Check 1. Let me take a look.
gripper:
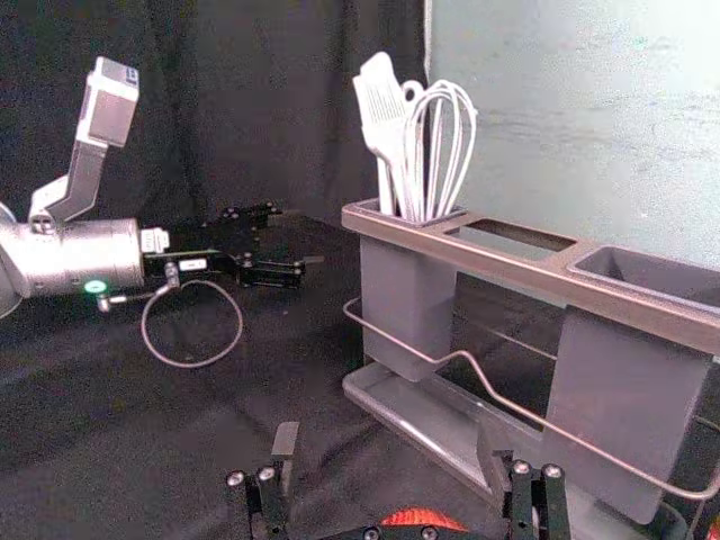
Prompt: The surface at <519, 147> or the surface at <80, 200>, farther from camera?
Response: Of the surface at <519, 147> and the surface at <80, 200>, the more distant from the viewpoint is the surface at <519, 147>.

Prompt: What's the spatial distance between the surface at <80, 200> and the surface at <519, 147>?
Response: The segment joining the surface at <80, 200> and the surface at <519, 147> has a length of 70.4 cm.

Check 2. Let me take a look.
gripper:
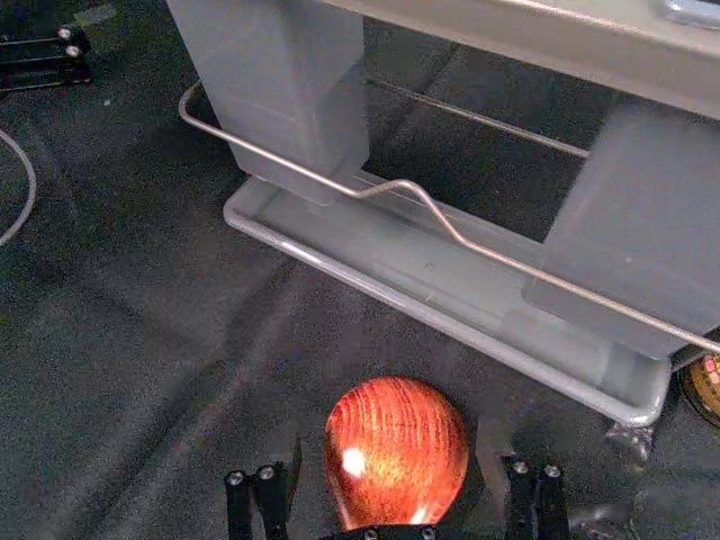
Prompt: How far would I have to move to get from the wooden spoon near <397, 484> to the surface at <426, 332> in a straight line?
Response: Taking depth into account, the wooden spoon near <397, 484> and the surface at <426, 332> are 8.0 cm apart.

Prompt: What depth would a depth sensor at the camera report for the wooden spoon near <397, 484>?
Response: The depth of the wooden spoon near <397, 484> is 17.3 cm.

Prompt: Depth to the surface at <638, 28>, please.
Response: From where the picture was taken, the surface at <638, 28> is about 8.0 cm away.

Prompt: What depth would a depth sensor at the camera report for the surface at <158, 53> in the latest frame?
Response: From the look of it, the surface at <158, 53> in the latest frame is 35.0 cm from the camera.

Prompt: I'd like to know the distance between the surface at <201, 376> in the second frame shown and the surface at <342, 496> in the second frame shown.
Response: The estimated distance from the surface at <342, 496> in the second frame shown to the surface at <201, 376> in the second frame shown is 9.3 cm.

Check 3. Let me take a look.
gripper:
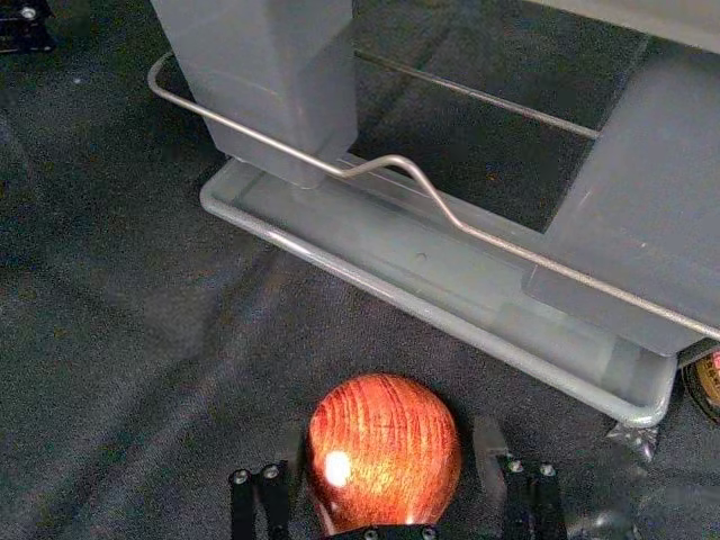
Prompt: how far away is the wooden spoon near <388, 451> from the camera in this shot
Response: Relative to the camera, the wooden spoon near <388, 451> sits at a depth of 16.4 cm.

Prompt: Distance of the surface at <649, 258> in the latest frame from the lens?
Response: The z-distance from the camera to the surface at <649, 258> in the latest frame is 12.4 cm.

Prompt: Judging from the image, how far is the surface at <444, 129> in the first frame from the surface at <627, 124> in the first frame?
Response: The distance separating the surface at <444, 129> in the first frame and the surface at <627, 124> in the first frame is roughly 34.1 cm.

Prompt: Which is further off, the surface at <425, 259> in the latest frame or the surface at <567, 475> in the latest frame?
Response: As for the surface at <425, 259> in the latest frame and the surface at <567, 475> in the latest frame, the farther away is the surface at <425, 259> in the latest frame.

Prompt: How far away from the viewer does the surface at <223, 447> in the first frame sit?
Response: The camera depth at the surface at <223, 447> in the first frame is 32.3 cm.

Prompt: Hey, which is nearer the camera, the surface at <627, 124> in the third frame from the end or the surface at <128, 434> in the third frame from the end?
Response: Of the surface at <128, 434> in the third frame from the end and the surface at <627, 124> in the third frame from the end, the one nearer the lens is the surface at <128, 434> in the third frame from the end.

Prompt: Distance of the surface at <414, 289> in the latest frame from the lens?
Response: The surface at <414, 289> in the latest frame sits 21.4 cm from the camera.

